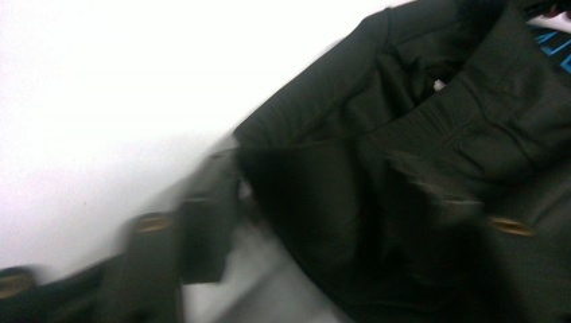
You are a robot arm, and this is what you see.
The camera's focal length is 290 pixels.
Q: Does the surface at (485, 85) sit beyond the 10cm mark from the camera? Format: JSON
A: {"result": true}
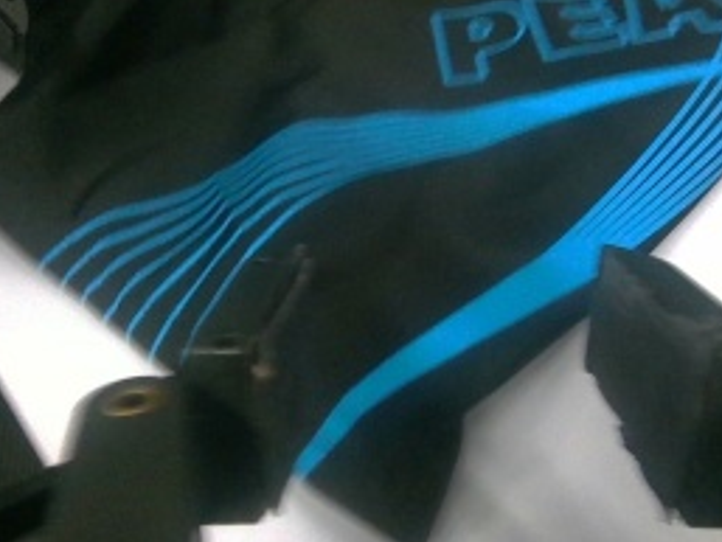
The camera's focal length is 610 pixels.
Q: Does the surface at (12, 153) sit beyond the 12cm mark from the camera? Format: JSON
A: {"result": true}
